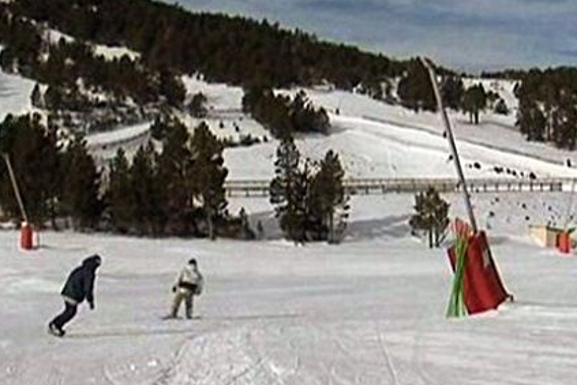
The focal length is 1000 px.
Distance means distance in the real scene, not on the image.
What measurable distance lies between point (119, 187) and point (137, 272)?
72.2 ft

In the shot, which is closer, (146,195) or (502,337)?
(502,337)

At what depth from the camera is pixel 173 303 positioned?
19802 mm

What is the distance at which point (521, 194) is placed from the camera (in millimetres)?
74961

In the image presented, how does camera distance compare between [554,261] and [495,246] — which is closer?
[554,261]

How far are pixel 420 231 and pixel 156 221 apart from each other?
1661 centimetres

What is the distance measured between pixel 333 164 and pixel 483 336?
1830 inches

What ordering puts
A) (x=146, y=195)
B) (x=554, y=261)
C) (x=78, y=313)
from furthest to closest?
1. (x=146, y=195)
2. (x=554, y=261)
3. (x=78, y=313)

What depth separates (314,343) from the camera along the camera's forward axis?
1450 centimetres

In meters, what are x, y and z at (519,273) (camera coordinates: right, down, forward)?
(7.35, 2.59, 31.87)

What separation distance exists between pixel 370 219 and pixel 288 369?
174 feet

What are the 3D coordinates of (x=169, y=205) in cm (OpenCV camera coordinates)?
(-651, 71, 5496)

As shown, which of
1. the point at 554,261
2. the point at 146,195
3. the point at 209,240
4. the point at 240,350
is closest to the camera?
the point at 240,350

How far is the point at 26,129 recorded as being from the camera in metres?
56.3

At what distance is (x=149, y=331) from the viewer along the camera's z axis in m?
17.2

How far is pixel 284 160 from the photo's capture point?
64.2m

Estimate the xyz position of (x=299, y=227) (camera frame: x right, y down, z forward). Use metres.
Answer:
(0.62, 1.99, 57.14)

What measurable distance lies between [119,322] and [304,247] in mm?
25013

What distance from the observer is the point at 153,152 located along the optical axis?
61.7m

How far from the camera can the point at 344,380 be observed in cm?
1161

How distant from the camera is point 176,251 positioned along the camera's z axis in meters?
38.6

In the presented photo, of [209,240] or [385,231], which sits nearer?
[209,240]

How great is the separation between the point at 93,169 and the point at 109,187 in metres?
1.38
